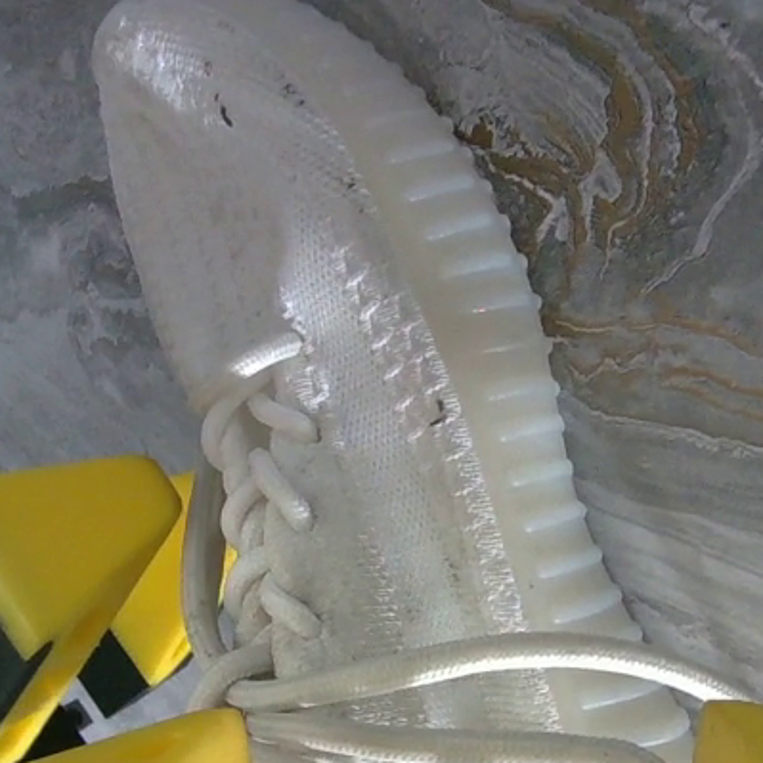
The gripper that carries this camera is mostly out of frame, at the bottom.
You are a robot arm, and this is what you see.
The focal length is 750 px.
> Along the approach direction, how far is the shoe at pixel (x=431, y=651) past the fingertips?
About 2.5 cm.
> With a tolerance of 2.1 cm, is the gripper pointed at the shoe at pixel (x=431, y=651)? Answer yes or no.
Yes
